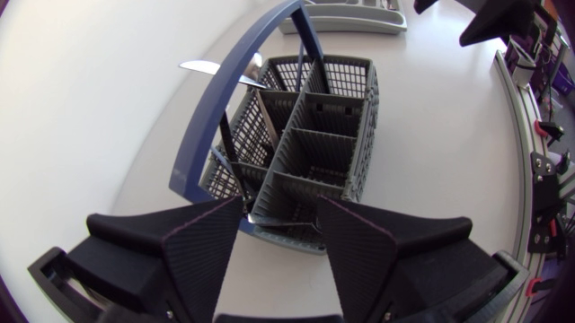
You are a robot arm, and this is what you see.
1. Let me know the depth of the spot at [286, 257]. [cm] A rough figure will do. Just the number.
25
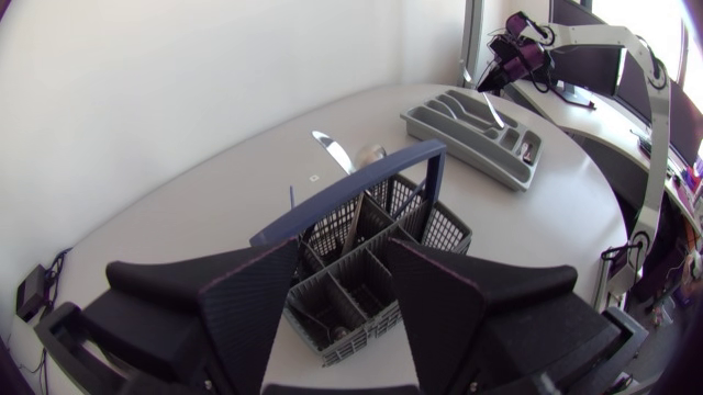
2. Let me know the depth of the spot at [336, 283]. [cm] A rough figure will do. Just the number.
24
